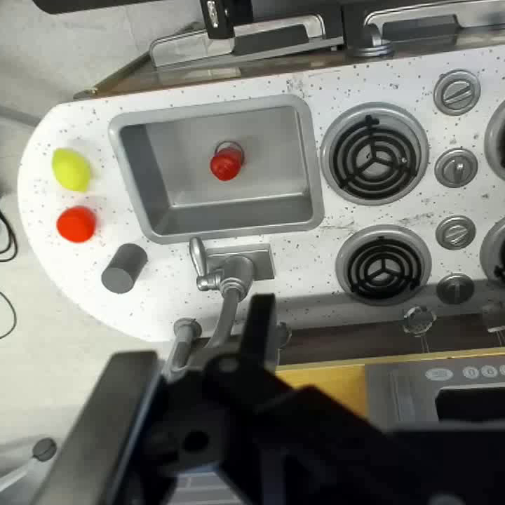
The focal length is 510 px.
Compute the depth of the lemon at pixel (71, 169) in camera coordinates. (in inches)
24.5 in
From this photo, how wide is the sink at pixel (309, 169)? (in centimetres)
17.5 cm
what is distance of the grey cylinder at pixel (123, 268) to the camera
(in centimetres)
66.2 cm
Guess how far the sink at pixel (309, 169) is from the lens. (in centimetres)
64.6 cm
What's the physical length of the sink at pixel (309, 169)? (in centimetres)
24.9 cm
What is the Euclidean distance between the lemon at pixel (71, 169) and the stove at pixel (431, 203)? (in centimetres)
44.6 cm
